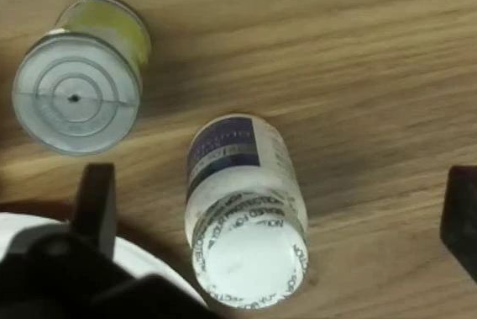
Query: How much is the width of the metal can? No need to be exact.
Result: Around 4 centimeters.
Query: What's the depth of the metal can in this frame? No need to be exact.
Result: Around 21 centimeters.
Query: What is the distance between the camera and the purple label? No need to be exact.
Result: Around 24 centimeters.
